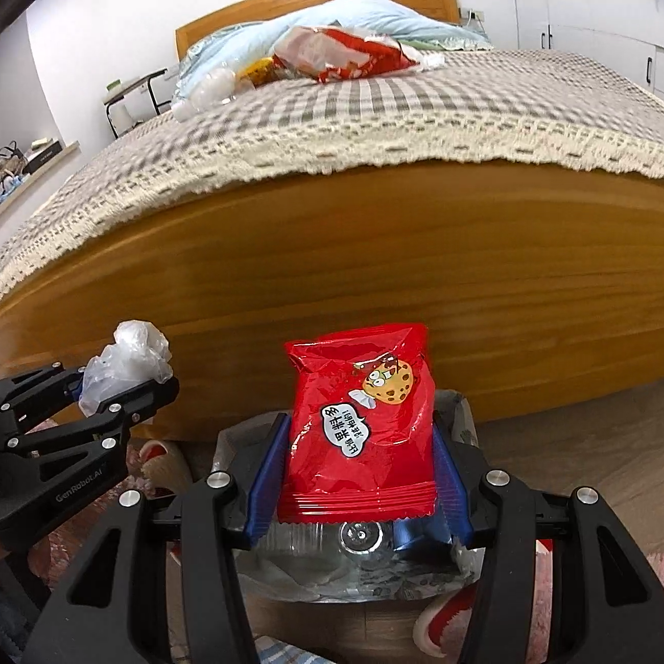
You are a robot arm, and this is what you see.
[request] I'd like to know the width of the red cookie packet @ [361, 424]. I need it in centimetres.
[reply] 5.2 centimetres
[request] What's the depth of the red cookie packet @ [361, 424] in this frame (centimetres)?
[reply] 11.1 centimetres
